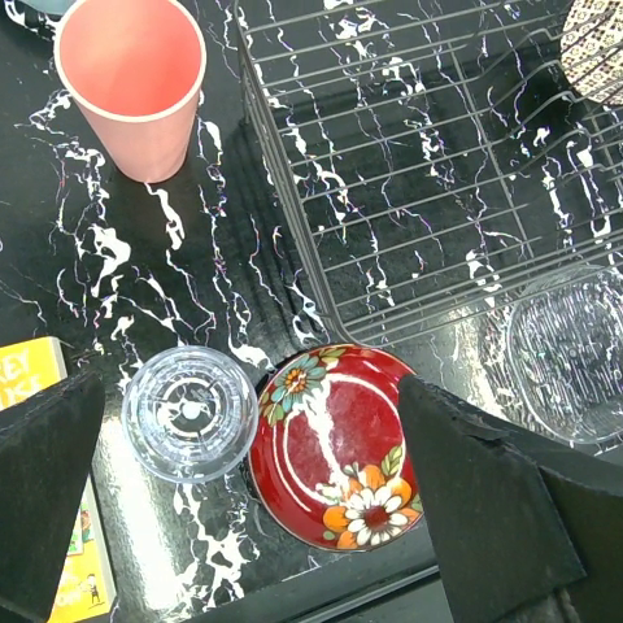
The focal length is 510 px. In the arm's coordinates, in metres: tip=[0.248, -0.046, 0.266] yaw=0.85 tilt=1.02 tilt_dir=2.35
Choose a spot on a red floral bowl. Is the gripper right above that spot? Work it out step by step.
Red floral bowl: at (332, 476)
Where the gripper would land: (215, 389)
Error right in the picture ≈ 0.094 m
Error up in the picture ≈ -0.068 m
Picture right, in the arm's axes = (cos(yaw), sin(yaw)) = (cos(0.85), sin(0.85)) = (0.660, 0.751)
Picture up, in the arm's axes = (-sin(yaw), cos(yaw)) = (-0.751, 0.660)
Move = error right · picture right + error up · picture up = 0.094 · (0.660, 0.751) + (-0.068) · (-0.751, 0.660) = (0.113, 0.026) m
Target = tip + move = (0.248, -0.046) + (0.113, 0.026) = (0.361, -0.020) m
Length of the move = √(0.113² + 0.026²) = 0.116 m
Lined up (within 0.02 m)? 0.116 ≥ 0.02, so no
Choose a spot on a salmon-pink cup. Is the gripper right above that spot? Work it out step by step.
Salmon-pink cup: at (131, 59)
Where the gripper would land: (215, 389)
Error right in the picture ≈ -0.067 m
Error up in the picture ≈ 0.223 m
Picture right, in the arm's axes = (cos(yaw), sin(yaw)) = (cos(0.85), sin(0.85)) = (0.660, 0.751)
Picture up, in the arm's axes = (-sin(yaw), cos(yaw)) = (-0.751, 0.660)
Move = error right · picture right + error up · picture up = -0.067 · (0.660, 0.751) + 0.223 · (-0.751, 0.660) = (-0.212, 0.097) m
Target = tip + move = (0.248, -0.046) + (-0.212, 0.097) = (0.036, 0.051) m
Length of the move = √((-0.212)² + 0.097²) = 0.233 m
Lined up (within 0.02 m)? 0.233 ≥ 0.02, so no
